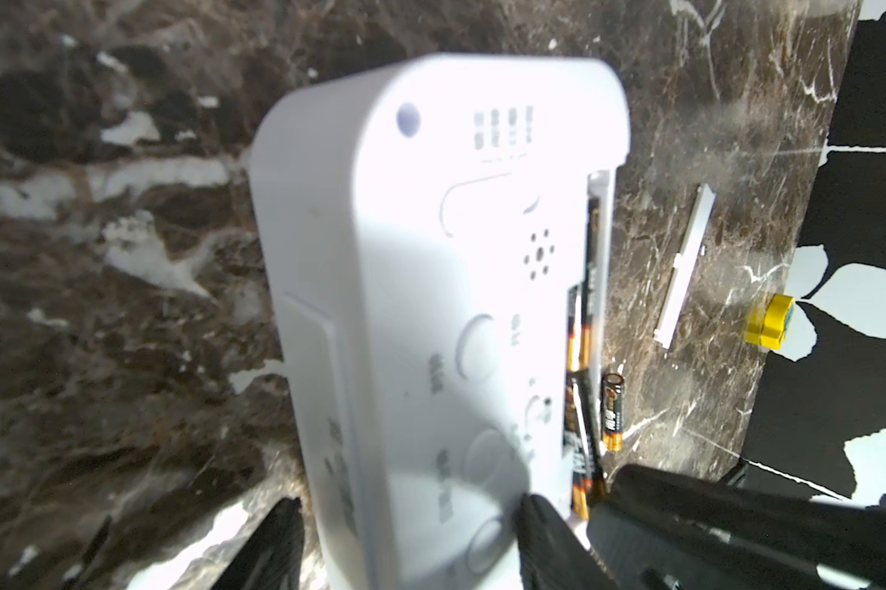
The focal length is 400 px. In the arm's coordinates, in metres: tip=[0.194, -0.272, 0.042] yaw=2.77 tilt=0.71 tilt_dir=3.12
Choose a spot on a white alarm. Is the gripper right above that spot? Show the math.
White alarm: pixel (423, 169)
Going straight down, the gripper lands at: (402, 513)
Gap right in the picture ~ -0.010 m (measured in the arm's xy plane; from this camera angle, the point appears right of the landing spot)
Gap up in the picture ~ 0.073 m
Picture right, in the arm's axes = (cos(yaw), sin(yaw)) = (cos(2.77), sin(2.77)) = (-0.932, 0.363)
Picture up, in the arm's axes = (-sin(yaw), cos(yaw)) = (-0.363, -0.932)
Move = gap right * picture right + gap up * picture up = -0.010 * (-0.932, 0.363) + 0.073 * (-0.363, -0.932) = (-0.017, -0.072) m
New position = tip + move = (0.194, -0.272) + (-0.017, -0.072) = (0.177, -0.344) m
Length of the move = sqrt((-0.017)**2 + (-0.072)**2) = 0.074 m
Lined up (within 0.02 m)? 0.074 >= 0.02, so no
